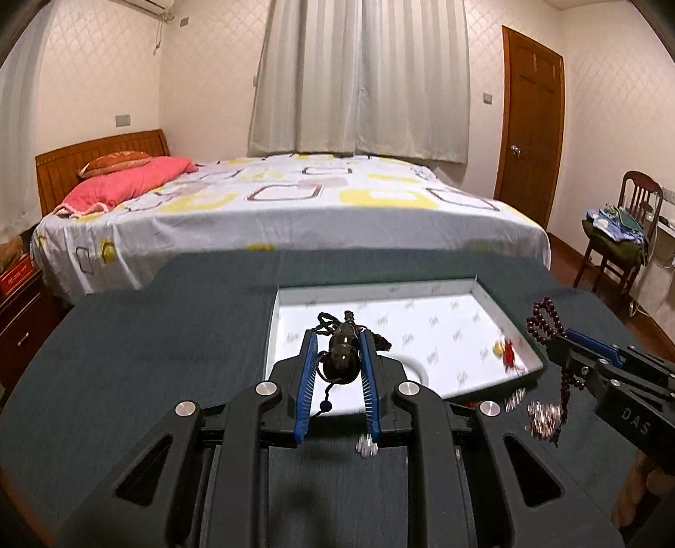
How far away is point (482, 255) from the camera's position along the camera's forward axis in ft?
1.974

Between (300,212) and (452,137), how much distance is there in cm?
171.9

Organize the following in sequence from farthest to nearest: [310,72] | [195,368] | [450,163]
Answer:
[450,163], [310,72], [195,368]

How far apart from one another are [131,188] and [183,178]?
0.347m

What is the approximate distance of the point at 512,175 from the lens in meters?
1.877

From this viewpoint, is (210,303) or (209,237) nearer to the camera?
(210,303)

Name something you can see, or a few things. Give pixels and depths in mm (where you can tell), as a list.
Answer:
- chair (617,249)
- bed (295,201): 670 mm
- green box (424,321): 360 mm
- dark gourd-shaped pendant (342,361): 111 mm

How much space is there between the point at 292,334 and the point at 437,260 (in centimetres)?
37.6

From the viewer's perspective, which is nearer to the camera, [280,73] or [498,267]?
[498,267]

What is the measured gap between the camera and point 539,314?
15.2 cm

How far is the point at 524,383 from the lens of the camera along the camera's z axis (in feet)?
0.774

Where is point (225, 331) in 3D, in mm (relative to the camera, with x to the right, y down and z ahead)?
(-155, 80, 339)

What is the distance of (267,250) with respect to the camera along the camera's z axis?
0.606m

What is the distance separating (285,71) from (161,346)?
1965 mm

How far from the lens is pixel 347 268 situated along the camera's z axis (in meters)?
0.528

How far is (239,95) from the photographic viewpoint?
1.603 m

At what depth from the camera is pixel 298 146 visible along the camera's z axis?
1758 mm

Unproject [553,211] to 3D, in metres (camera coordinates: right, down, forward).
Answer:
(2.284, -0.660, 2.054)
